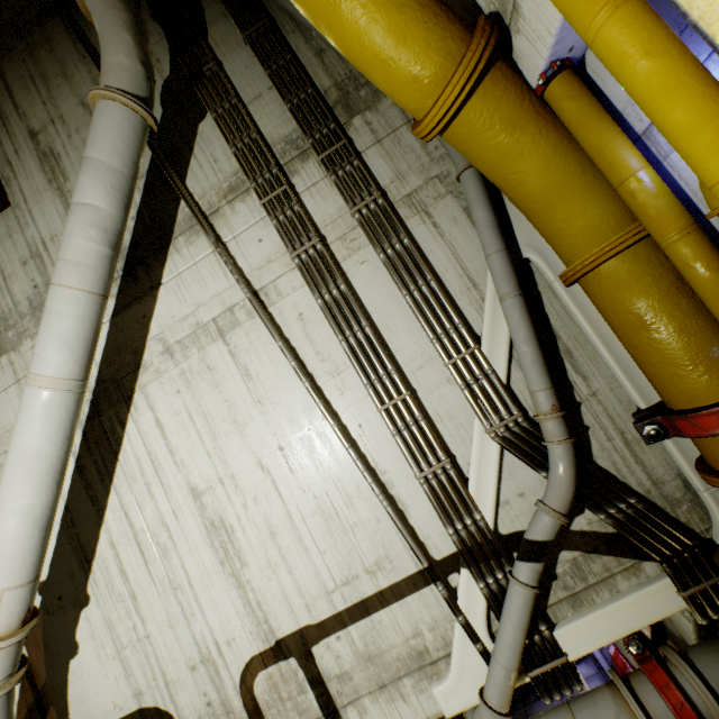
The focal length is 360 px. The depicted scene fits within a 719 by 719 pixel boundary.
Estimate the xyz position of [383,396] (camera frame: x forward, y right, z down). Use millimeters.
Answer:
(4086, 275, 415)

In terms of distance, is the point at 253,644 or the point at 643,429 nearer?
the point at 643,429

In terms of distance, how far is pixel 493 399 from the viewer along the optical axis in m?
3.89

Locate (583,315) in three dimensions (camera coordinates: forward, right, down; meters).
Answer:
(3.85, 2.40, -0.47)

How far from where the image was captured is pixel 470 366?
157 inches

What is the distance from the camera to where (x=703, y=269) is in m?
2.62

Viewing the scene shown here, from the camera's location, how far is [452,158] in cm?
407

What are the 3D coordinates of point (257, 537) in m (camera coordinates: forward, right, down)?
(4.34, -1.23, 2.15)

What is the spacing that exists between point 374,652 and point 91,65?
29.2 feet

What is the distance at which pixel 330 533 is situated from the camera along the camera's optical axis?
4.19 m

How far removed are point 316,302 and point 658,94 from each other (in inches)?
135

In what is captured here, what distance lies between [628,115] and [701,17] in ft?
4.18

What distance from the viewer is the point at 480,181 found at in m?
3.89

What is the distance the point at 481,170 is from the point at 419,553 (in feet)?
13.1

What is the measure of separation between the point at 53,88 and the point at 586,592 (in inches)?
386

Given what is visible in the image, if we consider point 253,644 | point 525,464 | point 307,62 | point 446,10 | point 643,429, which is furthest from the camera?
point 307,62

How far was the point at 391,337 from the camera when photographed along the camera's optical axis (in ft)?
14.0

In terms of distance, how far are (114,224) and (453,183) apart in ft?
12.5

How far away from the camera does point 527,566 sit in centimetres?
347

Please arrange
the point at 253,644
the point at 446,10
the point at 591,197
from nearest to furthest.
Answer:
1. the point at 446,10
2. the point at 591,197
3. the point at 253,644

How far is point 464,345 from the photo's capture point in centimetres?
399

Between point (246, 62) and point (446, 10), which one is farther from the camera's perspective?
point (246, 62)
